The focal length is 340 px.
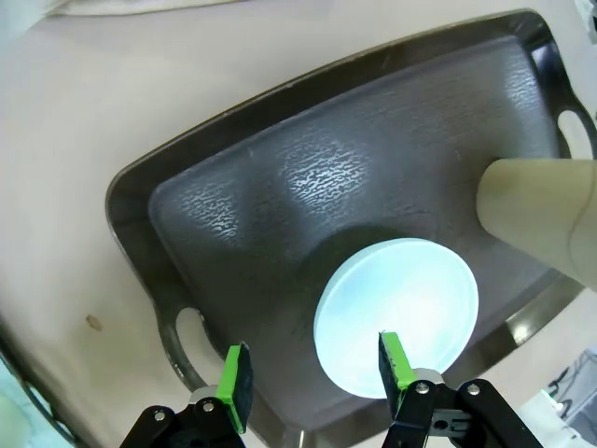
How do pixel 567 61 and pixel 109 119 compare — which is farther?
pixel 567 61

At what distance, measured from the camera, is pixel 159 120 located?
20.7 centimetres

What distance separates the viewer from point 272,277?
24.0 centimetres

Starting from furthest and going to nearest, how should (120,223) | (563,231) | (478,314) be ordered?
(478,314), (120,223), (563,231)

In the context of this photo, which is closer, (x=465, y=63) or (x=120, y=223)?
(x=120, y=223)

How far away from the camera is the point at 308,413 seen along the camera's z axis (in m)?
0.275

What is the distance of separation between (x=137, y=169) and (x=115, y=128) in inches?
1.85

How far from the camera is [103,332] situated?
0.234 meters

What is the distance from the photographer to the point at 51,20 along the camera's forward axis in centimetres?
17.2

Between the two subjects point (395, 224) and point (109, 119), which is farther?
point (395, 224)

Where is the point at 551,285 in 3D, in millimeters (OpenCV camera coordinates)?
(272, 60, 288)

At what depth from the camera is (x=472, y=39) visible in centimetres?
21.2

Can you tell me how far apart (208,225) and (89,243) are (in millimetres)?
95

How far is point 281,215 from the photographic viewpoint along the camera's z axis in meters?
0.231

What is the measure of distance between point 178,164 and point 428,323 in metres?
0.192

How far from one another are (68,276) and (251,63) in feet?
0.688

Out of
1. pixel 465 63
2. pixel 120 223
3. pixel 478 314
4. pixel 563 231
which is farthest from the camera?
pixel 478 314

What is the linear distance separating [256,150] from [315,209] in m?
0.057

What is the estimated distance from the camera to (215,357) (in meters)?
0.241

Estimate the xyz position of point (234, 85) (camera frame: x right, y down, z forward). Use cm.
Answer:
(-4.2, -9.6, 21.0)

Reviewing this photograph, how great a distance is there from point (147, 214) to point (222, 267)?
64mm

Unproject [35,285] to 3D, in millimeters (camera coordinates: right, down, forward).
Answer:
(-215, 46, 217)

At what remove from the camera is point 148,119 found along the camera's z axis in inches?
8.11
